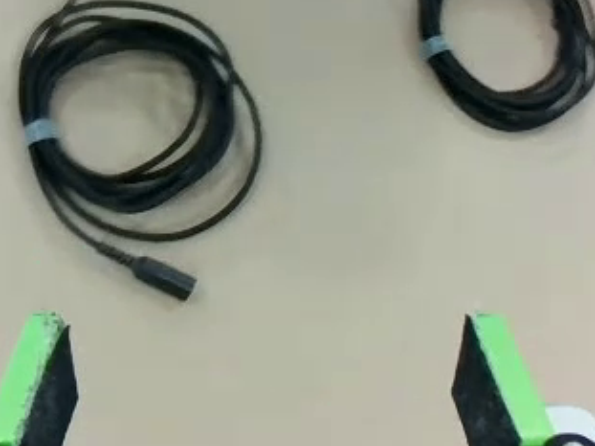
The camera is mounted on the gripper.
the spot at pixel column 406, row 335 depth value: 39.9 centimeters
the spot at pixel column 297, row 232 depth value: 39.8 centimeters
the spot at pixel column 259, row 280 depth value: 38.7 centimeters
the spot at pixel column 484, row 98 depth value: 43.0 centimeters
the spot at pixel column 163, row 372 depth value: 36.4 centimeters
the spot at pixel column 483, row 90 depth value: 43.1 centimeters
